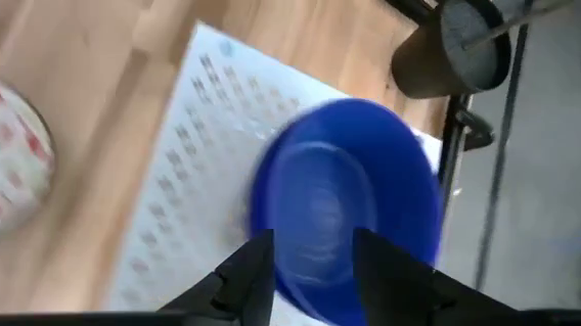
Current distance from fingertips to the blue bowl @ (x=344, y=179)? 12.6 centimeters
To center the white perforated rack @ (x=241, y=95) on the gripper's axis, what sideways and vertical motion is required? 3.9 centimeters to the left, 3.4 centimeters up
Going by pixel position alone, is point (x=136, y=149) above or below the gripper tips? above
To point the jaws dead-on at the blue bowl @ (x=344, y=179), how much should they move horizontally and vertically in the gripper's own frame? 3.0 centimeters to the right, 2.1 centimeters down
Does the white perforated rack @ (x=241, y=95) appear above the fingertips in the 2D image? yes
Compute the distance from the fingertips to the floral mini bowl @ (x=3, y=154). 28.9 centimeters
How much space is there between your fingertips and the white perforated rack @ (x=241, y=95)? 13.8 centimeters
